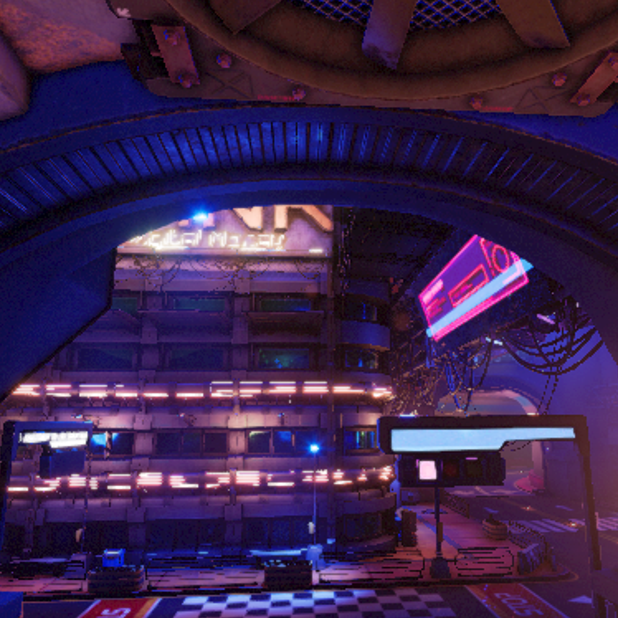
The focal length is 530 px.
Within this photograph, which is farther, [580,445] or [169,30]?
[580,445]

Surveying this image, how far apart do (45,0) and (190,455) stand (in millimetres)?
26713

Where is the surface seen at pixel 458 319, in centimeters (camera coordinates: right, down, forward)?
(700, 48, 2405)

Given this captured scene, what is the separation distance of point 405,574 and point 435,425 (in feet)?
53.1

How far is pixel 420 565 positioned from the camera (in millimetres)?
26890

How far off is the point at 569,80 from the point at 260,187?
17.1 feet

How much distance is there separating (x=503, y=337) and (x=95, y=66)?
20.7 metres

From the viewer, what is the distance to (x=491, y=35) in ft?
18.8

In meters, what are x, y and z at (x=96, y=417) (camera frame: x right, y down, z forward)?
(-11.30, 5.81, 29.58)

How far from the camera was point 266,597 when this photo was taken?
76.6ft

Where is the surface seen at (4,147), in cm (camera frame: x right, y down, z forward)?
(-366, -196, 671)

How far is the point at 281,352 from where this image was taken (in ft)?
103

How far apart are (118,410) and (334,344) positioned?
12332mm

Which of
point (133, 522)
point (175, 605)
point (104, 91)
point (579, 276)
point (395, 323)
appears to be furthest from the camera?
point (395, 323)

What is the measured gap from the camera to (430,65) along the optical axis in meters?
6.04

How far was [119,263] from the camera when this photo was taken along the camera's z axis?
3128 centimetres

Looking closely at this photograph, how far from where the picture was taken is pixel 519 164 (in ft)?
26.5

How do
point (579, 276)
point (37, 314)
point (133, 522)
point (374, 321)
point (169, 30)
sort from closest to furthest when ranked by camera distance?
point (169, 30), point (579, 276), point (37, 314), point (133, 522), point (374, 321)

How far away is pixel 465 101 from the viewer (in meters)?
6.01

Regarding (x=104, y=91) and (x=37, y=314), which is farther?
(x=37, y=314)

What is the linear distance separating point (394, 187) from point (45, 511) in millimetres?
27614

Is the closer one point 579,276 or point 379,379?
point 579,276

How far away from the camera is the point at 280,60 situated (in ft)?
18.9
